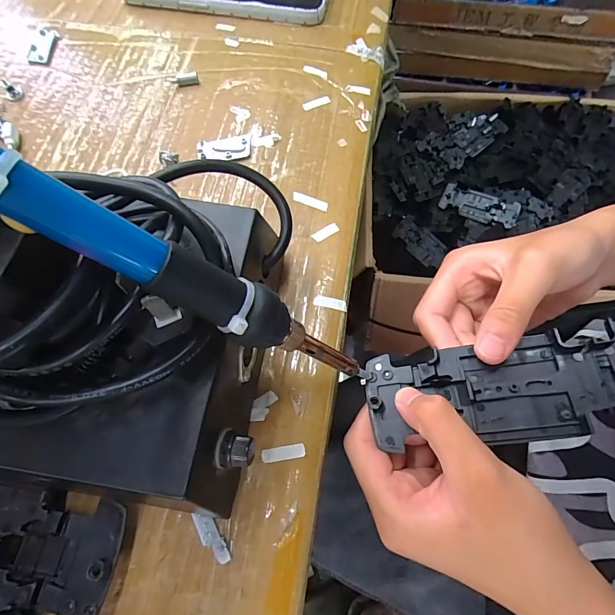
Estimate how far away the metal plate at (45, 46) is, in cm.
28.8
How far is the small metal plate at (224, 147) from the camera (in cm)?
24.7
